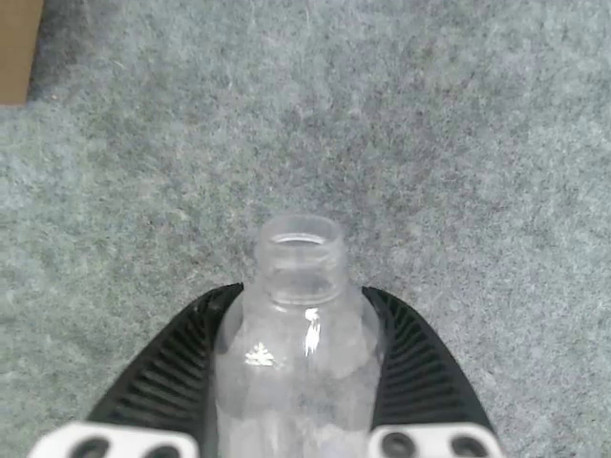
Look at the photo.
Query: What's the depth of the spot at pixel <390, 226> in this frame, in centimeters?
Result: Depth: 18.8 centimeters.
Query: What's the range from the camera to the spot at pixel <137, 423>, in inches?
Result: The camera is 3.1 inches from the spot at pixel <137, 423>.
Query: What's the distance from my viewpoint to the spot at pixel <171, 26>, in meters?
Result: Roughly 0.158 meters from the viewpoint.
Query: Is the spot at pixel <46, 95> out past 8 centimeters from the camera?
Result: Yes
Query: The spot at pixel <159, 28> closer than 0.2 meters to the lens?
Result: Yes
